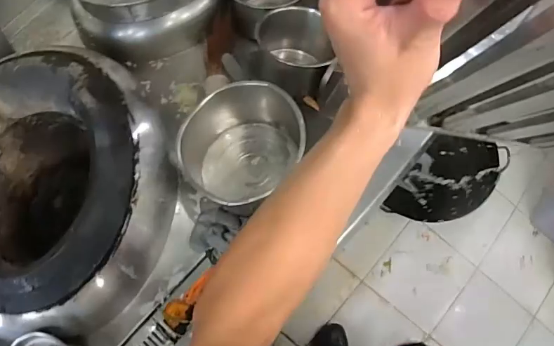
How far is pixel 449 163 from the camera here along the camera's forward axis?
1477mm

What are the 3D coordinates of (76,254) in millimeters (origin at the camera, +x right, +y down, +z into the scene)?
(-298, 115, 585)

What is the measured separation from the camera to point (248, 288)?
0.317m

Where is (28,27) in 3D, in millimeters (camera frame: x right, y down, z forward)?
(-622, -368, 914)

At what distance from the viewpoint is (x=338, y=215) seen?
0.308m

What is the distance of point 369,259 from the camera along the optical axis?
1445 mm

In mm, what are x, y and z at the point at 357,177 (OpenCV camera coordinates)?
(54, 3, 291)

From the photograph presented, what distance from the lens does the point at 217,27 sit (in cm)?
81.5

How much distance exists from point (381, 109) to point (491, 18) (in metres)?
0.091

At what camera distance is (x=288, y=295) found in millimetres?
328

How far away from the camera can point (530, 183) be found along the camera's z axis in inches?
60.85

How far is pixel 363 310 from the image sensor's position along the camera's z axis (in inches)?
55.07

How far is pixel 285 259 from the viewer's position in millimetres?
313
